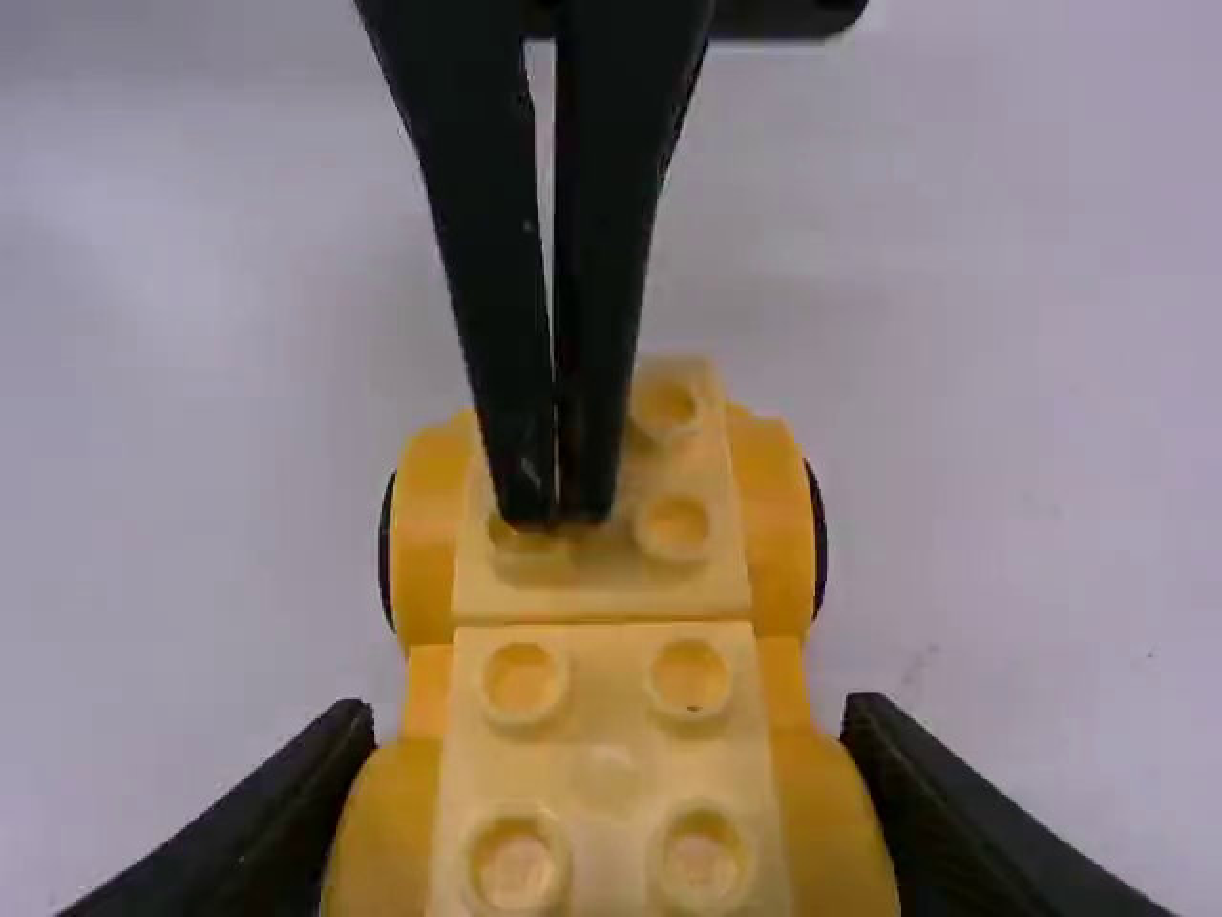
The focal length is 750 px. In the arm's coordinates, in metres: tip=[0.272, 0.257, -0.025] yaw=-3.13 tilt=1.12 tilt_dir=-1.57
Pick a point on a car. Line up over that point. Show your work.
Car: pixel (602, 669)
Spot straight below the gripper: (618, 741)
Gap right in the picture ≈ -0.002 m
Gap up in the picture ≈ 0.001 m
Picture right, in the arm's axes = (cos(yaw), sin(yaw)) = (cos(-3.13), sin(-3.13)) = (-1.000, -0.012)
Picture up, in the arm's axes = (-sin(yaw), cos(yaw)) = (0.012, -1.000)
Move = gap right * picture right + gap up * picture up = -0.002 * (-1.000, -0.012) + 0.001 * (0.012, -1.000) = (0.002, -0.001) m
New position = tip + move = (0.272, 0.257) + (0.002, -0.001) = (0.274, 0.256) m
Distance to move = sqrt(0.002^2 + (-0.001)^2) = 0.002 m
Lined up before moving (within 0.02 m)? 0.002 < 0.02, so yes
